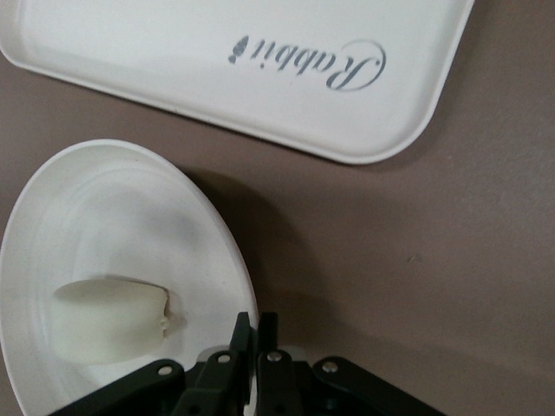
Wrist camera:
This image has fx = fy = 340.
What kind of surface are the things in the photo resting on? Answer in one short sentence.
They are resting on a plain, smooth brownish surface.

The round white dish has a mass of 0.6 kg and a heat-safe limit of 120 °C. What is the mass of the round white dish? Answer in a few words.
0.6 kg

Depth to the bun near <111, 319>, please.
roughly 17.6 cm

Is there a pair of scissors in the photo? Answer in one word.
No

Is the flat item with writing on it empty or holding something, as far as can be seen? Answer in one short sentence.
The part of it in view is empty.

